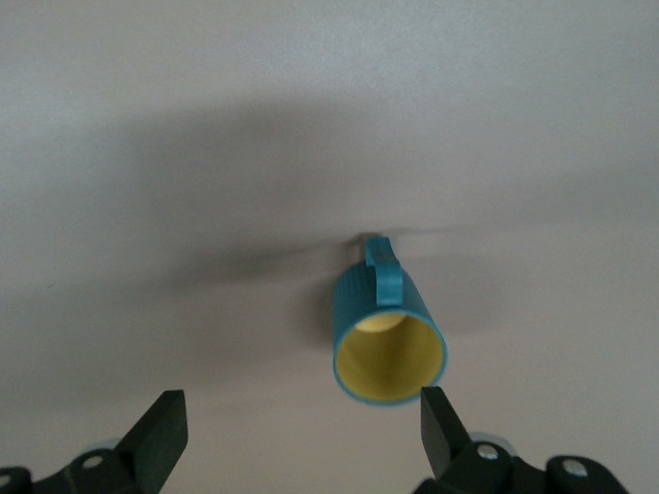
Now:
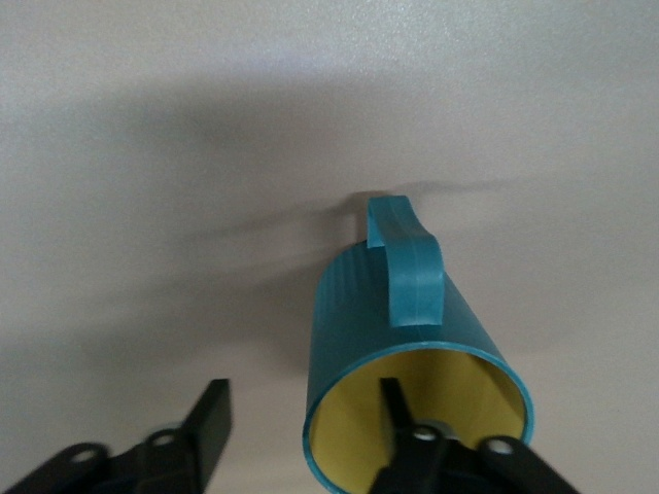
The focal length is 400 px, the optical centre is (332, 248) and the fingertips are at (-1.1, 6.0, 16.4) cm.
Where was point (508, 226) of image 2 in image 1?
[449, 254]
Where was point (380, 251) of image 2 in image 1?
[372, 267]
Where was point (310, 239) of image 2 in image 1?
[332, 259]
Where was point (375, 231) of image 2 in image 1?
[370, 256]
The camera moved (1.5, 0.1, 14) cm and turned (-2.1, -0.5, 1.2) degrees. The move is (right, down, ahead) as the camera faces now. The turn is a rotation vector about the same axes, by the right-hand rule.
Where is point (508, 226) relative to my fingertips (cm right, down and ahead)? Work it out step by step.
In image 1: (449, 254)
Lens distortion: small
Corrected for the turn = (449, 254) rotated by (2.1, 0.5, -1.2) degrees = (453, 237)
Disparity in x = 453 - 508 = -55 px
Pixels from centre = 453 - 332 = 121 px
Depth = (focal length × move right - pixels from centre × move ahead) / disparity = (400 × 1.5 - 121 × 14) / (-55) = (600 - 1694) / (-55) = -1094 / (-55) = 19.9 cm
Right of the camera = (x - centre x) × depth / focal length = (508 - 332) × 19.9 / 400 = 8.8 cm
Down from the camera = (y - centre y) × depth / focal length = (226 - 248) × 19.9 / 400 = -1.1 cm
From the fingertips = (right, down, depth) - fingertips = (8.8, -1.1, 19.9) - (-1.1, 6.0, 16.4) = (9.9, -7.1, 3.5) cm
Would the fingertips close on that exact spot? no
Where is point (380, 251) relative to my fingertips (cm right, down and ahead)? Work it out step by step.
In image 1: (372, 267)
Lens distortion: small
Corrected for the turn = (372, 267) rotated by (2.1, 0.5, -1.2) degrees = (376, 251)
Disparity in x = 376 - 380 = -4 px, too small to triangulate
Depth ≈ 18.7 cm
Right of the camera = (x - centre x) × depth / focal length = (380 - 332) × 18.7 / 400 = 2.2 cm
Down from the camera = (y - centre y) × depth / focal length = (251 - 248) × 18.7 / 400 = 0.1 cm
From the fingertips = (right, down, depth) - fingertips = (2.2, 0.1, 18.7) - (-1.1, 6.0, 16.4) = (3.3, -5.9, 2.3) cm
Would the fingertips close on that exact spot? no
